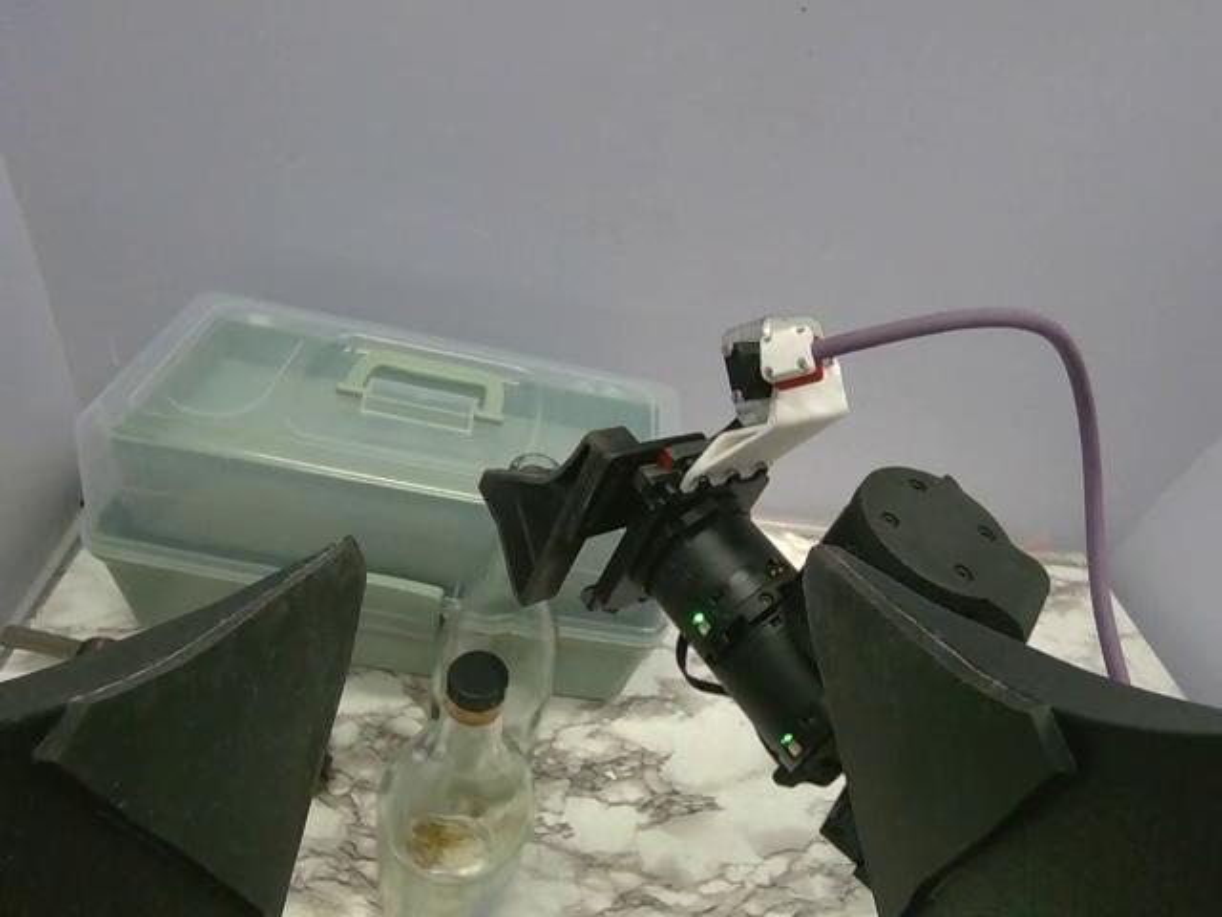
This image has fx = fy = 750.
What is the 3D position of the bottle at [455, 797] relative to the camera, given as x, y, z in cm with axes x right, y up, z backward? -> [-8.5, -17.2, -38.9]
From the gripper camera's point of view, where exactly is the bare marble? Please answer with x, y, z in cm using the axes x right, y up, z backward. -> [2.9, -27.3, -56.8]
